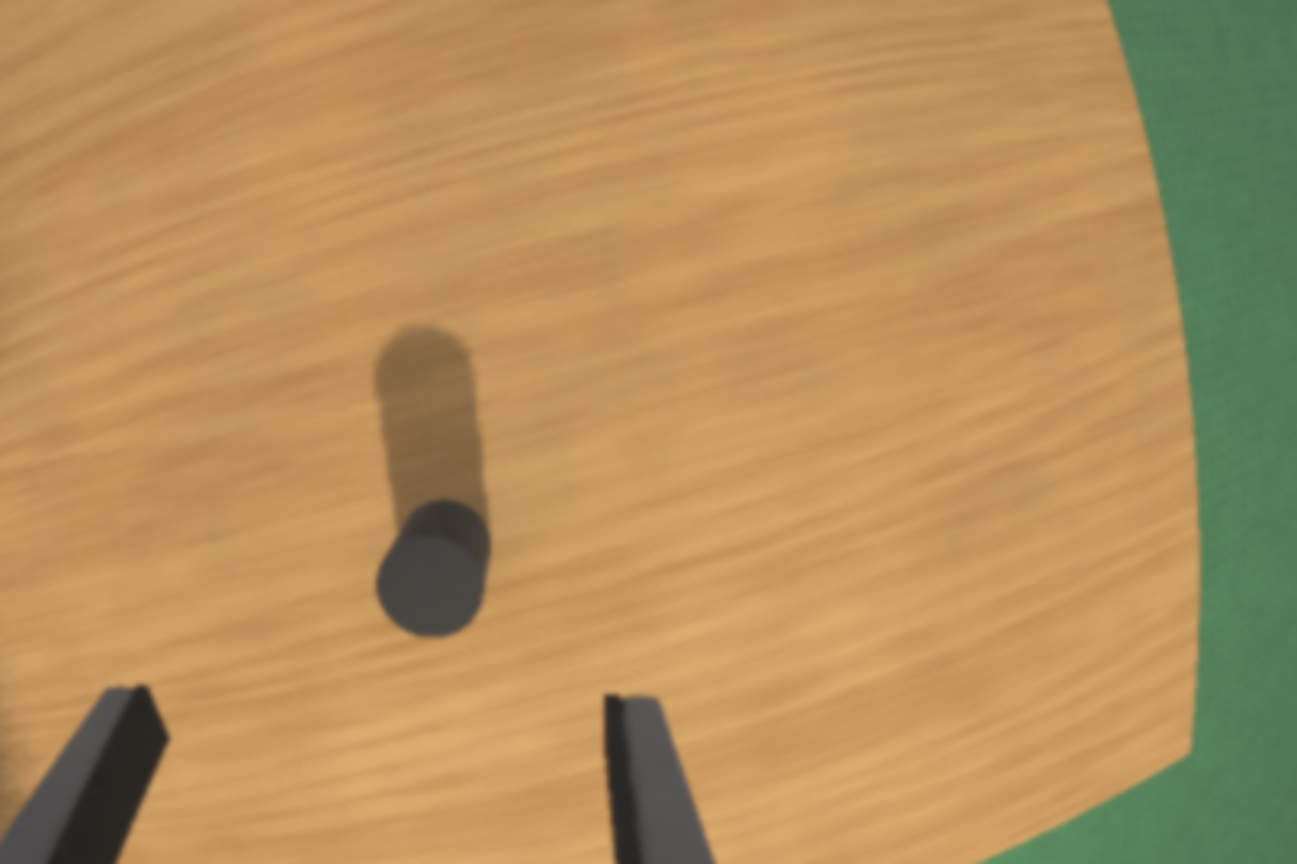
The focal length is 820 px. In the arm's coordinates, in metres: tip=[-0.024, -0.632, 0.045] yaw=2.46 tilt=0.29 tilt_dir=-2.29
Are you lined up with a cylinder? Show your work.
Cylinder: pixel (435, 570)
Spot straight below the gripper: (438, 543)
Error right in the picture ≈ -0.002 m
Error up in the picture ≈ -0.008 m
Picture right, in the arm's axes = (cos(yaw), sin(yaw)) = (cos(2.46), sin(2.46)) = (-0.777, 0.630)
Picture up, in the arm's axes = (-sin(yaw), cos(yaw)) = (-0.630, -0.777)
Move = error right · picture right + error up · picture up = -0.002 · (-0.777, 0.630) + (-0.008) · (-0.630, -0.777) = (0.007, 0.005) m
New position = tip + move = (-0.024, -0.632) + (0.007, 0.005) = (-0.017, -0.627) m
Distance to move = √(0.007² + 0.005²) = 0.009 m
Lined up (within 0.02 m)? 0.009 < 0.02, so yes
